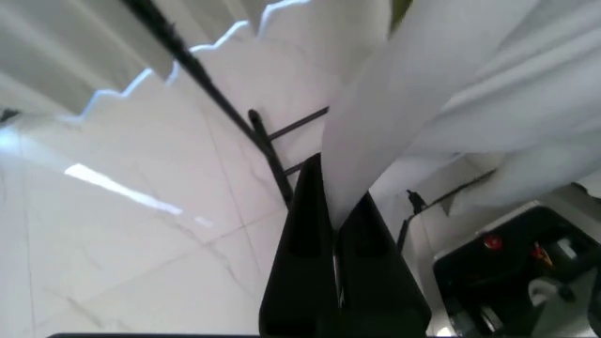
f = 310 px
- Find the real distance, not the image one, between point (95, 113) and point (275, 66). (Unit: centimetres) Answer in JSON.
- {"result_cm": 78.2}
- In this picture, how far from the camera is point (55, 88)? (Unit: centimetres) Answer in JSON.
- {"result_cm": 114.7}
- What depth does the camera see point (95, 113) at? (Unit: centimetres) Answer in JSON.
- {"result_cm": 125.9}
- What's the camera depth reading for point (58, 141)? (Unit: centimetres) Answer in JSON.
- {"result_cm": 125.2}
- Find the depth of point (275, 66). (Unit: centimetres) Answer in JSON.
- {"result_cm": 116.3}
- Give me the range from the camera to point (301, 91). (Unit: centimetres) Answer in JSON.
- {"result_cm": 110.9}
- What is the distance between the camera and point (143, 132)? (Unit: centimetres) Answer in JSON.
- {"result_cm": 118.5}
